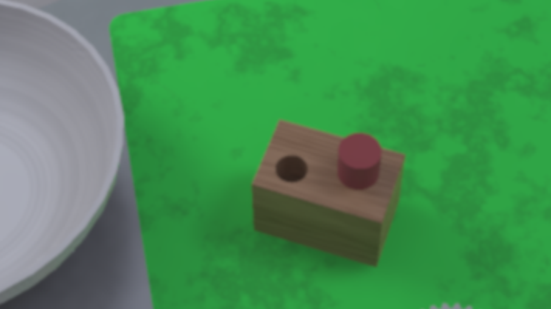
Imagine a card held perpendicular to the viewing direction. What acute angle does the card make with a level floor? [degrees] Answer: 34 deg
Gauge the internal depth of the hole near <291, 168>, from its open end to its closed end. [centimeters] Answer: 2 centimetres
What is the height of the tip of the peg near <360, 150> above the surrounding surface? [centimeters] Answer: 2 centimetres
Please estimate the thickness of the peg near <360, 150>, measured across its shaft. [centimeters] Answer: 2 centimetres
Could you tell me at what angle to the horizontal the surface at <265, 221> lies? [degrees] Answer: 90 deg
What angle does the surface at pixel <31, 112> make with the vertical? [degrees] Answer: 58 deg
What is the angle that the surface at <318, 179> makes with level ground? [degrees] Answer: 0 deg
